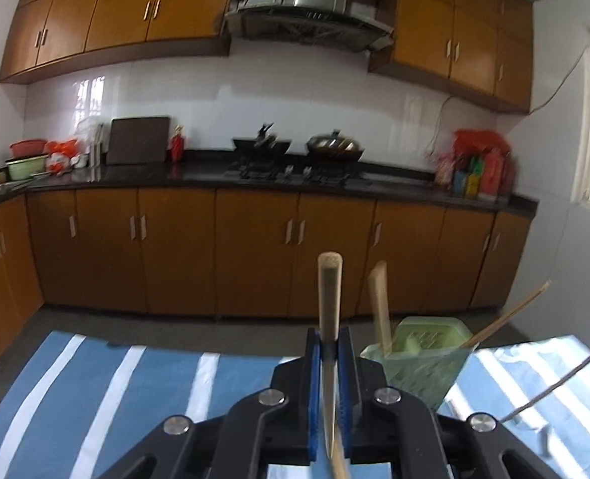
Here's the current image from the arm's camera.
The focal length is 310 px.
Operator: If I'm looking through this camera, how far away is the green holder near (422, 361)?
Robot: 30cm
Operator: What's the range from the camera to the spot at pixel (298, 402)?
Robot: 7cm
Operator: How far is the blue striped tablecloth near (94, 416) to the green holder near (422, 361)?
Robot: 44cm
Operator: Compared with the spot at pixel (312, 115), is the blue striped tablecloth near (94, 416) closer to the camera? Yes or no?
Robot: yes
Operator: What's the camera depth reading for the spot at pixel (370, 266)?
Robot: 157cm
